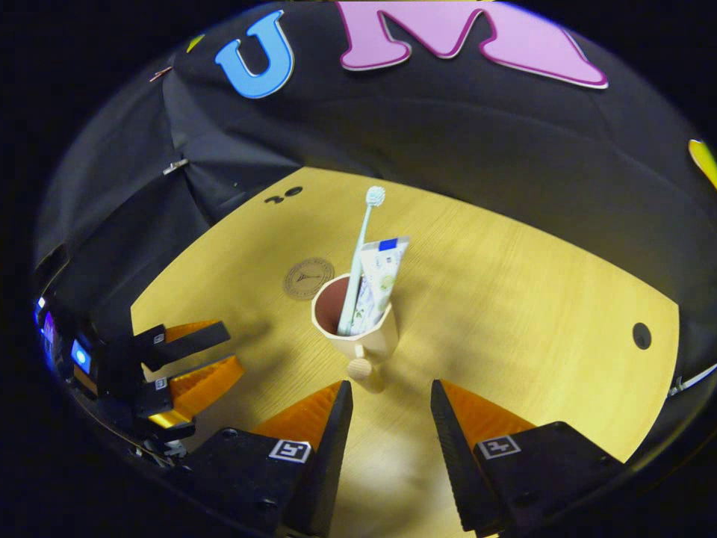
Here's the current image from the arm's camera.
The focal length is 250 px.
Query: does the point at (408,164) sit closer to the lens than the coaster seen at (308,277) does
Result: no
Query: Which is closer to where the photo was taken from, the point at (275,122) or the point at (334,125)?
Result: the point at (334,125)
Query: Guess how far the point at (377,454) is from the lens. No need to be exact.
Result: 18 centimetres
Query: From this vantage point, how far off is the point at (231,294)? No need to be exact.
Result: 40 centimetres
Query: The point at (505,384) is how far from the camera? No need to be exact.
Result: 20 centimetres
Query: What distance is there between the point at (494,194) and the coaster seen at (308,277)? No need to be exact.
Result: 37 centimetres
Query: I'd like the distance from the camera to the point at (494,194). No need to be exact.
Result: 37 centimetres
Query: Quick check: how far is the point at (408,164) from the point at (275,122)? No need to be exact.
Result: 40 centimetres
